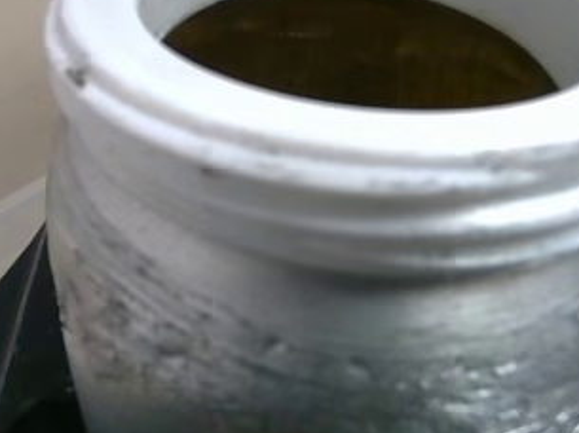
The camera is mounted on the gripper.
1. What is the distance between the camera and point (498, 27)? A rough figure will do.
65 millimeters
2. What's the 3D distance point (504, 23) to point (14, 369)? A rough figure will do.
51 millimeters
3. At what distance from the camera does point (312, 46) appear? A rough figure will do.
70 millimeters
